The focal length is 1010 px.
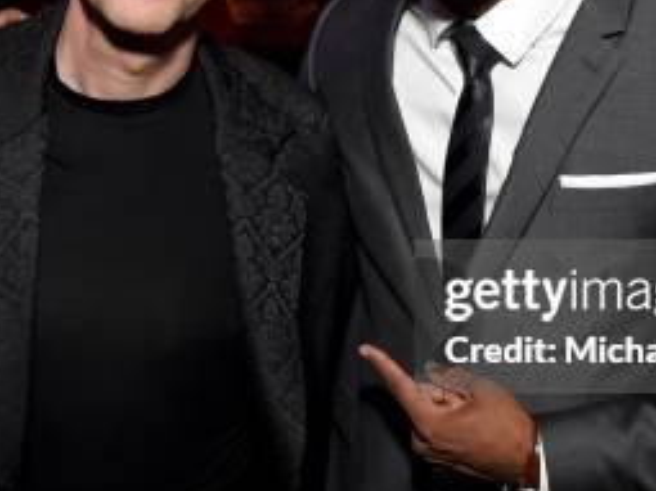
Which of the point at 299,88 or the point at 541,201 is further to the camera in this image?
the point at 299,88

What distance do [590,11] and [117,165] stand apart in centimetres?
87

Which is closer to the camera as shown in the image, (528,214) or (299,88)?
(528,214)

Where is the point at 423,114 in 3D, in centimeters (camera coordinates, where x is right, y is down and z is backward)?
(18, -24, -187)

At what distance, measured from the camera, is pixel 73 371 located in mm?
1776

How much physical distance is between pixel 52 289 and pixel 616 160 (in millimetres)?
978

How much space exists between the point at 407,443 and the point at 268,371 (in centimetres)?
28

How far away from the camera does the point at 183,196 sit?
1846mm

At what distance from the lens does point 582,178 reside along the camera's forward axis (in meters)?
1.66

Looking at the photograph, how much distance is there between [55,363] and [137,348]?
146mm

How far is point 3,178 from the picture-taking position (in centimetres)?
174

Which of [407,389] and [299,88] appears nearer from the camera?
[407,389]

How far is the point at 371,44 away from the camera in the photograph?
200cm

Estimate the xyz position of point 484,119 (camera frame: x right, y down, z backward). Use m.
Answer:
(0.27, -0.22, -1.74)

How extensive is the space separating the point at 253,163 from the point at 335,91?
288 millimetres

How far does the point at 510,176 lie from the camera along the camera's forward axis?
1664mm

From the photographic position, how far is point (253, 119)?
190 centimetres

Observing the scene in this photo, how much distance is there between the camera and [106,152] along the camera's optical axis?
1817 millimetres

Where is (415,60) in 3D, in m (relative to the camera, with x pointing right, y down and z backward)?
(0.17, -0.36, -1.93)

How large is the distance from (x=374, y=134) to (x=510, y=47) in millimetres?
309

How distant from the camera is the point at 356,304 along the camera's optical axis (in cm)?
203
